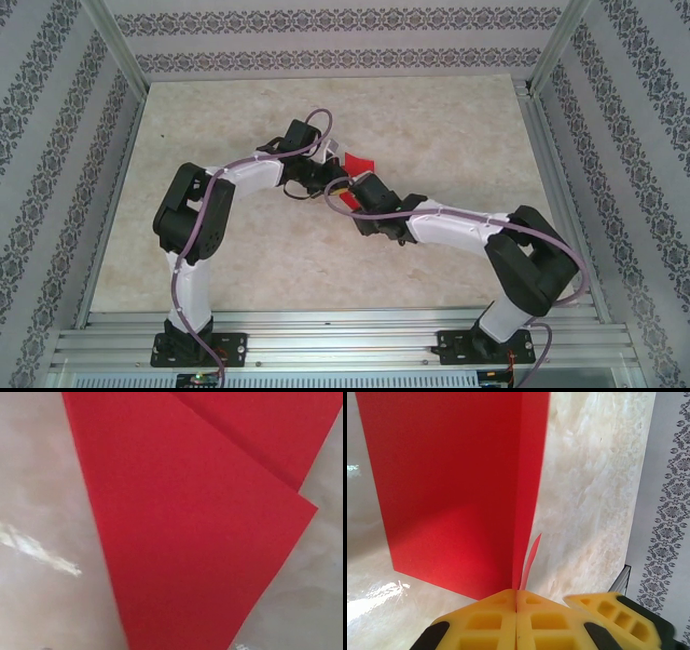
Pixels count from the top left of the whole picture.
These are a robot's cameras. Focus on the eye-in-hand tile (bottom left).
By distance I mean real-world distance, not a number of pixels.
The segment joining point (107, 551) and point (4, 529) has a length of 34 mm.
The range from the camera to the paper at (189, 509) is 138 mm.
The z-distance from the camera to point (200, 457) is 139 mm.
